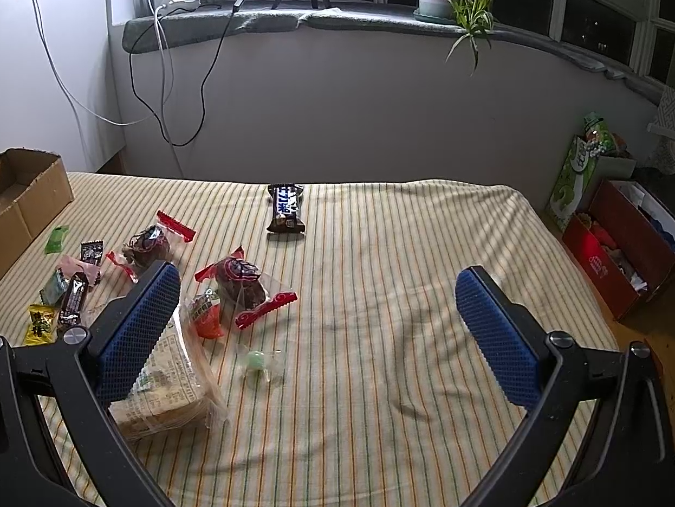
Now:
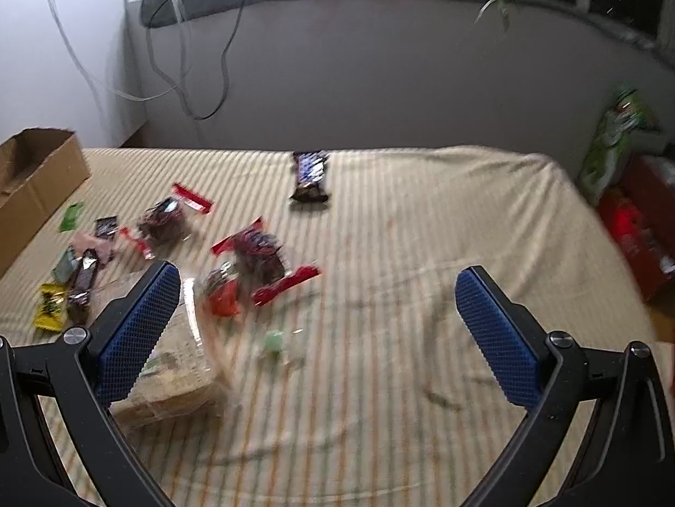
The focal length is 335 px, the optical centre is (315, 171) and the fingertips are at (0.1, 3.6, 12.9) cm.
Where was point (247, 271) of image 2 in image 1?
[230, 296]
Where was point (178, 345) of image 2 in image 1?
[170, 364]
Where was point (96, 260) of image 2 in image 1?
[85, 283]
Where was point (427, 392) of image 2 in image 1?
[399, 405]
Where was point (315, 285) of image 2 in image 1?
[292, 310]
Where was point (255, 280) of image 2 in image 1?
[237, 305]
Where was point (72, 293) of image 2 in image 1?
[63, 314]
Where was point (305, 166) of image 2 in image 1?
[281, 198]
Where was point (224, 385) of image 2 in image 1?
[212, 400]
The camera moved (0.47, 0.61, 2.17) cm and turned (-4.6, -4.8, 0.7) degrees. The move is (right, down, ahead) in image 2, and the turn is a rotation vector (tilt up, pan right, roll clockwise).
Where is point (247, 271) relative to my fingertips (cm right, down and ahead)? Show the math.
In image 1: (230, 296)
Lens distortion: too large to triangulate
Depth by eye ≈ 24.6 cm
Right of the camera ≈ -5.2 cm
Down from the camera ≈ 7.7 cm
From the fingertips = (right, down, depth) − fingertips = (-5.2, 7.7, 24.6) − (0.1, 3.6, 12.9) = (-5.3, 4.1, 11.7) cm
Between the fingers? no
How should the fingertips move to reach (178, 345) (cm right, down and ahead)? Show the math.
In image 1: (170, 364)
Lens distortion: too large to triangulate
Depth by eye ≈ 17.1 cm
Right of the camera ≈ -8.3 cm
Down from the camera ≈ 10.6 cm
From the fingertips = (right, down, depth) − fingertips = (-8.3, 10.6, 17.1) − (0.1, 3.6, 12.9) = (-8.4, 7.0, 4.2) cm
Between the fingers? no
